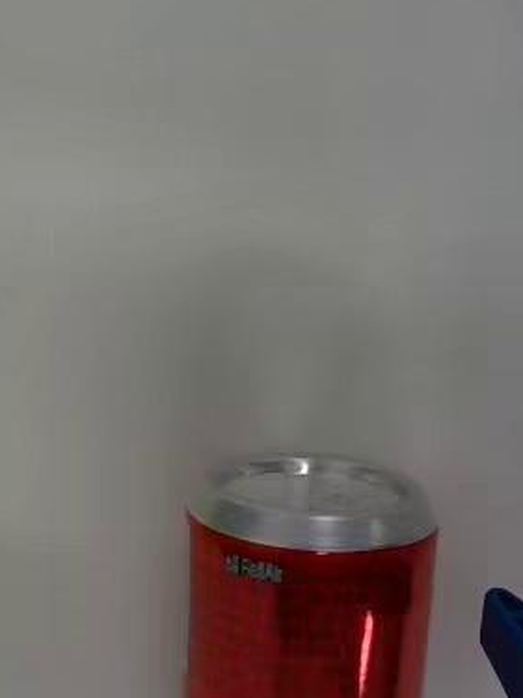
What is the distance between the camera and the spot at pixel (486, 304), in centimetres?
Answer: I'd estimate 16.7 cm.
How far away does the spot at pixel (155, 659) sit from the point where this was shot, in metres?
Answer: Maybe 0.185 m.
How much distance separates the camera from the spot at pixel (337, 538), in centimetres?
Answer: I'd say 13.3 cm.
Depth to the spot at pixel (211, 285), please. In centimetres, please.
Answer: Roughly 17.8 cm from the viewpoint.
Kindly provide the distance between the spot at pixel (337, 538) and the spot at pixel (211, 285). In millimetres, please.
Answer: ~72 mm
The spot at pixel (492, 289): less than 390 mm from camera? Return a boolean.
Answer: true
